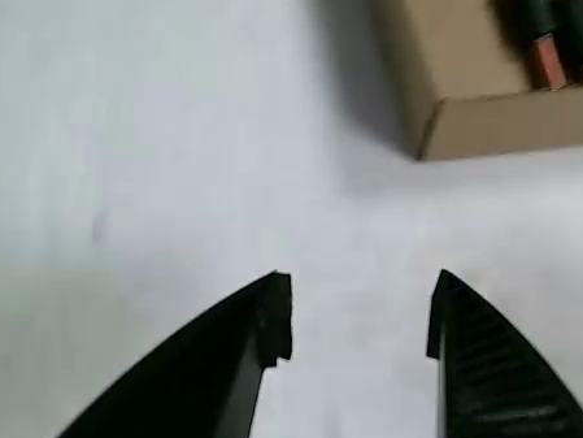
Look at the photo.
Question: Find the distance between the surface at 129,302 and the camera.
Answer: Around 234 mm.

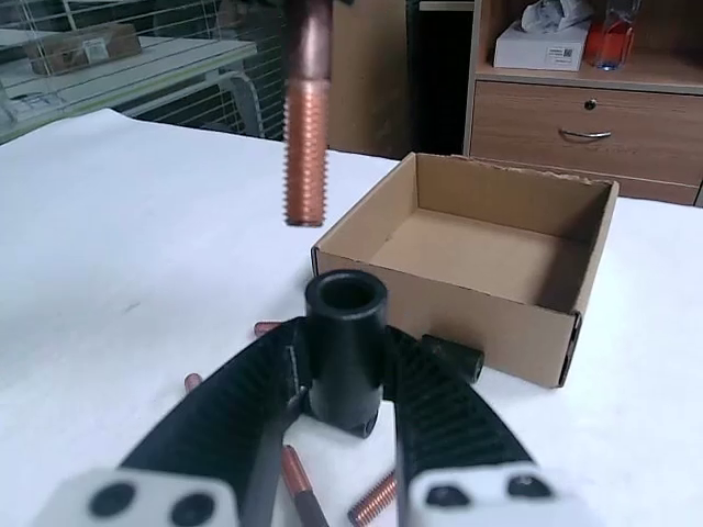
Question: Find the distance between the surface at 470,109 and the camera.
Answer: Around 1124 mm.

